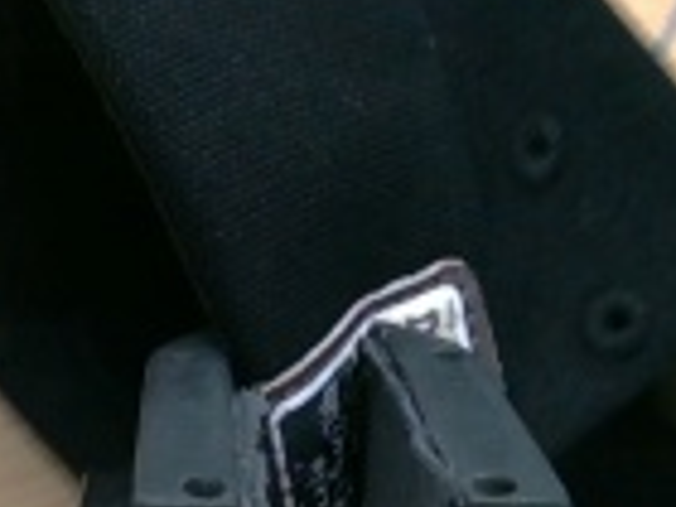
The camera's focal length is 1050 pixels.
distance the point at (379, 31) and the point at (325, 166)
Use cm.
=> 1.4
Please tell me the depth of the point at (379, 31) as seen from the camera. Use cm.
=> 10.5
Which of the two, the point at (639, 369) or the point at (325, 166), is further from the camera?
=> point at (639, 369)
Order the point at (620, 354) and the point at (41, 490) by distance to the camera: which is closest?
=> point at (620, 354)
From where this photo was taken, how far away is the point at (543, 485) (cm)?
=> 7.8
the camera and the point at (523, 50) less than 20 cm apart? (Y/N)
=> Y
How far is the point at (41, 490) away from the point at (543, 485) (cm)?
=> 18.1
